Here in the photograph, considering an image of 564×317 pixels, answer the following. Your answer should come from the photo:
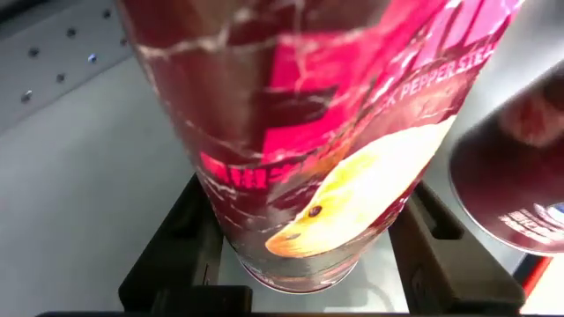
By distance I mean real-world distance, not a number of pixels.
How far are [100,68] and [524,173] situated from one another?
0.818 ft

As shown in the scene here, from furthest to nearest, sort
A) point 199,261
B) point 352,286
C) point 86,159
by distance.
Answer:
1. point 86,159
2. point 352,286
3. point 199,261

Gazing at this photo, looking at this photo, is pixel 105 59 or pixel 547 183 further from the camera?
pixel 105 59

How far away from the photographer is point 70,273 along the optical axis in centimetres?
16.4

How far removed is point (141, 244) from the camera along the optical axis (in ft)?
0.559

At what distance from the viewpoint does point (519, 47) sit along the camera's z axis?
241 mm

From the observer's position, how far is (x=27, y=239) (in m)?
0.172

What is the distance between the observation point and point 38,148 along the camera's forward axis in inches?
7.65

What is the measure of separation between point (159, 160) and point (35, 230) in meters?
0.083

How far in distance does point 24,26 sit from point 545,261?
0.335 metres

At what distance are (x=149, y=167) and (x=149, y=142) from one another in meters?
0.019

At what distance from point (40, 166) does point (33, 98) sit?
4.6cm

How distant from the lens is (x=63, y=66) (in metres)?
0.193

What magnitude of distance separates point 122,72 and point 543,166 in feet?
0.809

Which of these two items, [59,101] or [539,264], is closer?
[539,264]

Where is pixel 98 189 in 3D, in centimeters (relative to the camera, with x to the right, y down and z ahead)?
(-11.8, 1.7, 18.5)

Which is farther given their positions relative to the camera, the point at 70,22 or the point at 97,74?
the point at 97,74

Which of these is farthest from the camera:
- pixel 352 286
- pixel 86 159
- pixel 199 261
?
pixel 86 159

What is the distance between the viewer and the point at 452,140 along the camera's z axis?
19.7 centimetres

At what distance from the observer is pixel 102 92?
20.9cm

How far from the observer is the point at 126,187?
18.5 centimetres

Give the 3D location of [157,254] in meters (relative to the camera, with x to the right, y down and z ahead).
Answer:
(-0.033, 0.024, 0.075)

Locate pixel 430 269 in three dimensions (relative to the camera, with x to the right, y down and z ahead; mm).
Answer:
(39, 28, 76)
